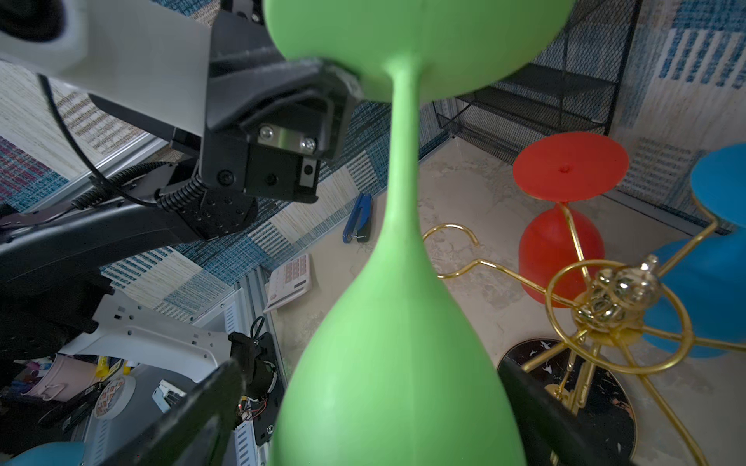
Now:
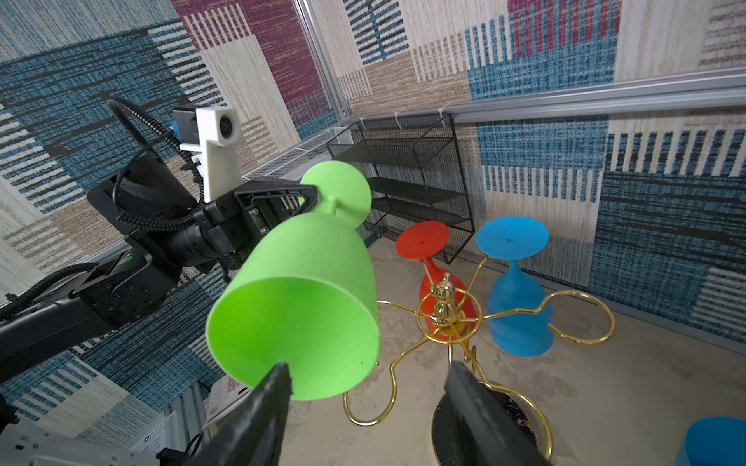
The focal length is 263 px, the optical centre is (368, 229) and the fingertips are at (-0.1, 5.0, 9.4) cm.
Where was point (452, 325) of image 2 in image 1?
[617, 333]
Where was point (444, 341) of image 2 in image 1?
[589, 345]
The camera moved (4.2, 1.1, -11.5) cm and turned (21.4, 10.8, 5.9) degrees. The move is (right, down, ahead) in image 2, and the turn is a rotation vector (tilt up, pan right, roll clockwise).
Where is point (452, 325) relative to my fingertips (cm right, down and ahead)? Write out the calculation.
Match in image 1: (617, 333)
Lens distortion: small
Corrected for the turn = (617, 333) rotated by (-21.4, -10.8, -5.9) degrees = (590, 413)
Parallax in x = 590 - 452 = 138 px
Pixels from centre = 590 - 368 = 222 px
Depth = (focal length * move right - pixels from centre * move ahead) / parallax = (263 * 4.2 - 222 * (-11.5)) / 138 = (1104.6 - (-2553)) / 138 = 3657.6 / 138 = 26.5 cm
Right of the camera ~ 8.4 cm
Down from the camera ~ 9.0 cm
Offset = (right, down, depth) - fingertips = (8.4, 9.0, 26.5) - (-0.1, 5.0, 9.4) = (8.5, 4.0, 17.1) cm
If I closed now, would that point be between the fingertips? no
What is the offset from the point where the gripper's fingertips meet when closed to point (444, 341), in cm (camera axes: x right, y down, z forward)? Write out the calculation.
Match in image 1: (589, 345)
Lens distortion: small
Corrected for the turn = (589, 345) rotated by (-21.4, -10.8, -5.9) degrees = (571, 435)
Parallax in x = 571 - 444 = 127 px
Pixels from centre = 571 - 368 = 203 px
Depth = (focal length * move right - pixels from centre * move ahead) / parallax = (263 * 4.2 - 203 * (-11.5)) / 127 = (1104.6 - (-2334.5)) / 127 = 3439.1 / 127 = 27.1 cm
Right of the camera ~ 7.7 cm
Down from the camera ~ 10.7 cm
Offset = (right, down, depth) - fingertips = (7.7, 10.7, 27.1) - (-0.1, 5.0, 9.4) = (7.8, 5.7, 17.7) cm
If I closed now, would that point be between the fingertips? no
